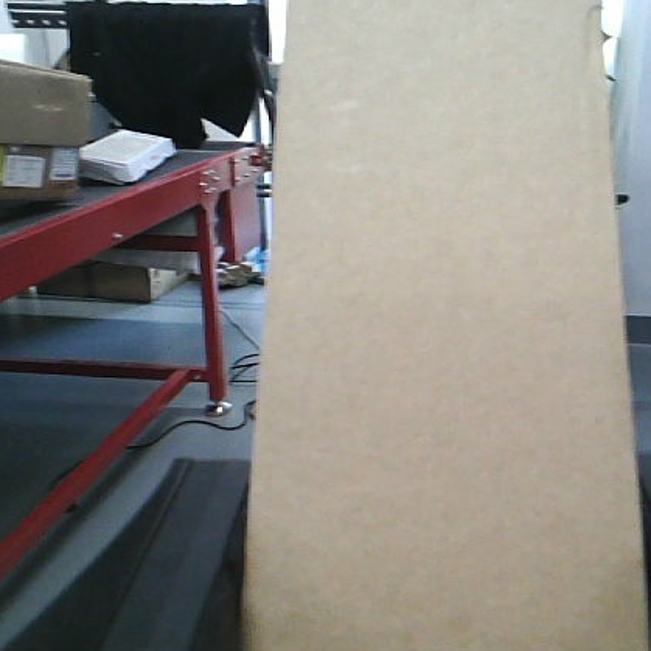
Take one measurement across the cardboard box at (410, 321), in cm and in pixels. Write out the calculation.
Real size ≈ 4.2 cm
Edges: (266, 321), (623, 321)
Size in the image = 623 - 266 = 357 px
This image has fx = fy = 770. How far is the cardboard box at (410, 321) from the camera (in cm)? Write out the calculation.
Depth = focal length · real size / size in the image = 770 · 4.2 / 357 = 9.1 cm
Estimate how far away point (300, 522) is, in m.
0.086
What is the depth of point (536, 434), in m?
0.088
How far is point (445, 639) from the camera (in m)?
0.083
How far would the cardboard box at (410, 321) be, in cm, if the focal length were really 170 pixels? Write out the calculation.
Depth = focal length · real size / size in the image = 170 · 4.2 / 357 = 2.0 cm
